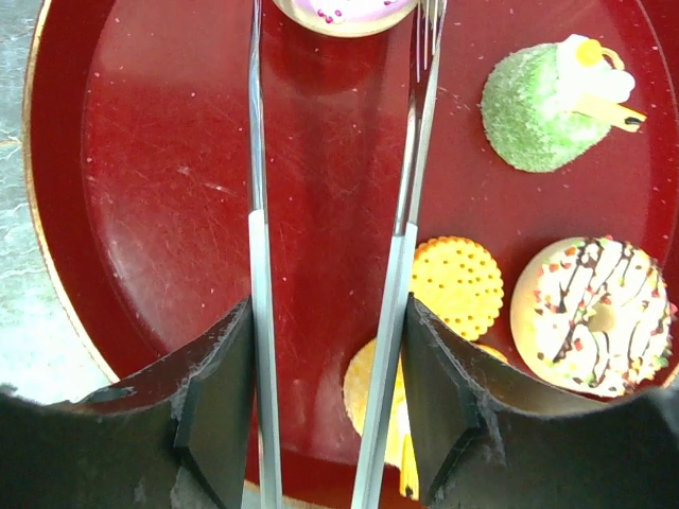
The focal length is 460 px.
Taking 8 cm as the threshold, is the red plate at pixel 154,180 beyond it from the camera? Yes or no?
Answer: Yes
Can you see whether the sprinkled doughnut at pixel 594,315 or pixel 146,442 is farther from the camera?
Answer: sprinkled doughnut at pixel 594,315
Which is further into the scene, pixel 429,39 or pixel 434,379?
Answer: pixel 429,39
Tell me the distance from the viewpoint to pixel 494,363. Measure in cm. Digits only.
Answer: 9.2
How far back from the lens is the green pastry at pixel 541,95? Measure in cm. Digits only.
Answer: 18.7
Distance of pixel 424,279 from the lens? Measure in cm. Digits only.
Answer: 19.6
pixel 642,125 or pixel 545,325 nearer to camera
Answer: pixel 545,325
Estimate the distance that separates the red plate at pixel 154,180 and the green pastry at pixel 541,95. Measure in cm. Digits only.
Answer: 16.2
